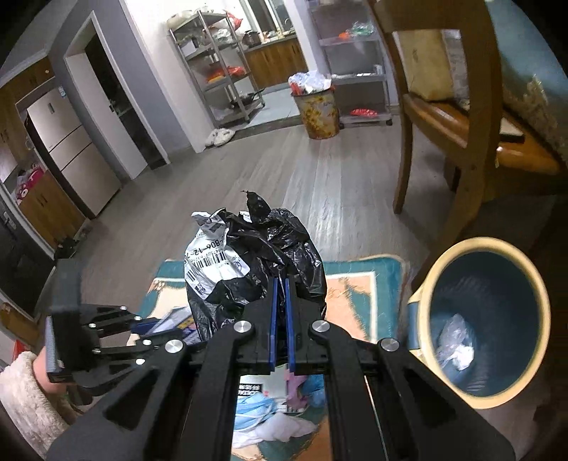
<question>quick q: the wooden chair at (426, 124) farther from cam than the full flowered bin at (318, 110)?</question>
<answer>No.</answer>
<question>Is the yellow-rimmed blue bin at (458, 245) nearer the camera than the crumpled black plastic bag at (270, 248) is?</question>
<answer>No.</answer>
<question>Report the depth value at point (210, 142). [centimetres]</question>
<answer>Somewhere near 171.1cm.</answer>
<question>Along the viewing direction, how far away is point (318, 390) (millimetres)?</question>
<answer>Close to 199mm.</answer>
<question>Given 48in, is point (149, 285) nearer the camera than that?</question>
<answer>Yes.</answer>
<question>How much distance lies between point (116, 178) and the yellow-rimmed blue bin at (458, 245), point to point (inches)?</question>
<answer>Roughly 119.4in in a straight line.</answer>
